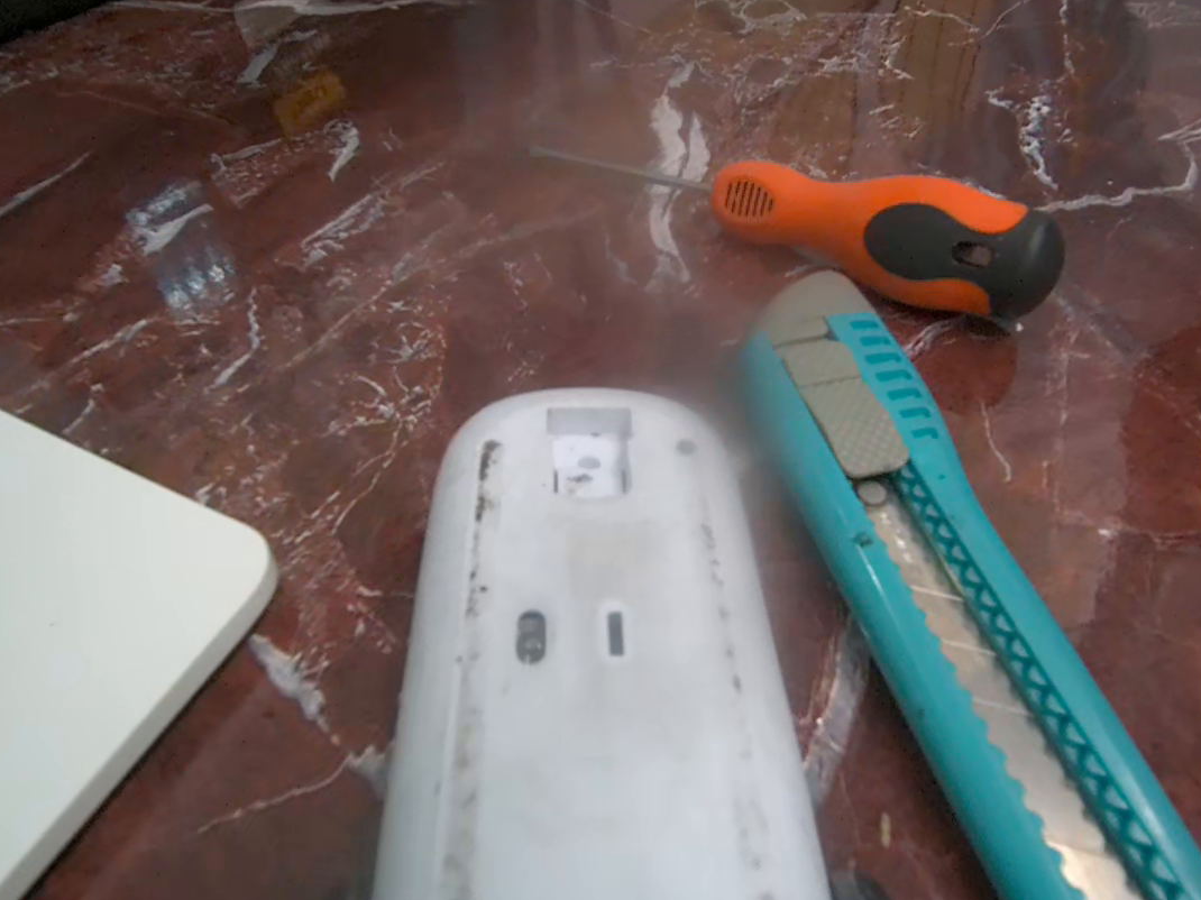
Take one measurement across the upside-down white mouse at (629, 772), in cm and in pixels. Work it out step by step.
Actual span ≈ 5.1 cm
Endpoints: (388, 772), (804, 772)
Apparent span = 804 - 388 = 416 px
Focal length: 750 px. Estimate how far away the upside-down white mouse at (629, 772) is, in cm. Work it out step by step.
Depth = focal length × actual span / apparent span = 750 × 5.1 / 416 = 9.2 cm
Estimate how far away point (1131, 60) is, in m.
0.27
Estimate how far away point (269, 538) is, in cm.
15.0
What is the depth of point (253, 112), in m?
0.27
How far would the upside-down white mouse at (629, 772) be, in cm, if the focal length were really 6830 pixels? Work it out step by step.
Depth = focal length × actual span / apparent span = 6830 × 5.1 / 416 = 83.7 cm
